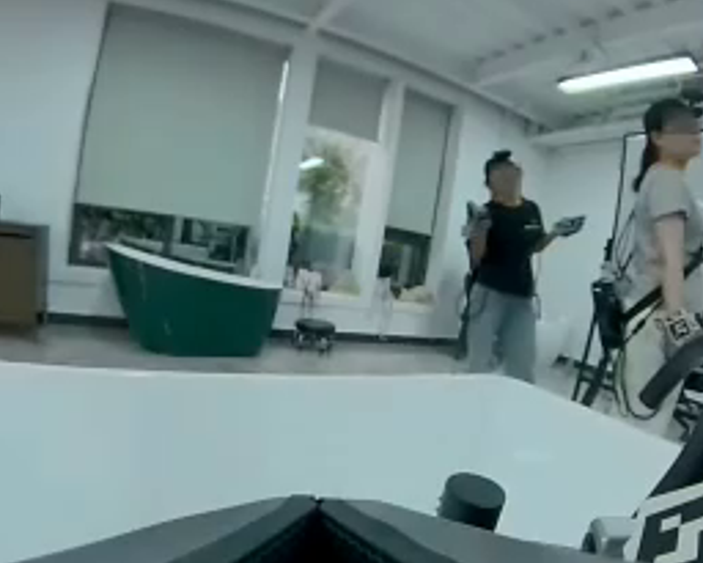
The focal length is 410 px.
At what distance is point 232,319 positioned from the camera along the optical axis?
2609 millimetres

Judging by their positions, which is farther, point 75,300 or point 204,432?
point 75,300

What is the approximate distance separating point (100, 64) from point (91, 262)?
1.50m

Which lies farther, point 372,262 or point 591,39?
point 372,262

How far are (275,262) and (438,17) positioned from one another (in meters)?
2.43

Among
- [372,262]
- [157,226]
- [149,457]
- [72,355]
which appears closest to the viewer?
[149,457]

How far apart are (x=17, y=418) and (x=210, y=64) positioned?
126.19 inches

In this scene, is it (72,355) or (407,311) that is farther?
(407,311)

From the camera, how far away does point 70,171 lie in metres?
2.55

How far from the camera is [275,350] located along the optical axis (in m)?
3.04

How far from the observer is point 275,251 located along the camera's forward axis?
135.29 inches

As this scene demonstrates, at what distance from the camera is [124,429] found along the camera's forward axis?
55.2 centimetres

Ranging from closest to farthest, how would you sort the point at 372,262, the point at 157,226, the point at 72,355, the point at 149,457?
1. the point at 149,457
2. the point at 72,355
3. the point at 157,226
4. the point at 372,262

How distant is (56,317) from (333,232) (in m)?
2.42

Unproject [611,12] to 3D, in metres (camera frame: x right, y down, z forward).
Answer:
(1.882, -1.921, 2.456)

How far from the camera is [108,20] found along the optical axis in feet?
8.23

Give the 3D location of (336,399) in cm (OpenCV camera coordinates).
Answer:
(-2.6, 22.0, 74.9)

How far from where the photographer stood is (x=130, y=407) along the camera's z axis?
1.924 feet

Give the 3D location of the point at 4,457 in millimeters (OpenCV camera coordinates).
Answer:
(-480, 245, 433)

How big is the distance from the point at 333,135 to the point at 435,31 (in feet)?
4.16

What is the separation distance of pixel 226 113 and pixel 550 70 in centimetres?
291.9

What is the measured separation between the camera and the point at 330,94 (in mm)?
3490

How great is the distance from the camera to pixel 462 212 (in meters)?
4.23
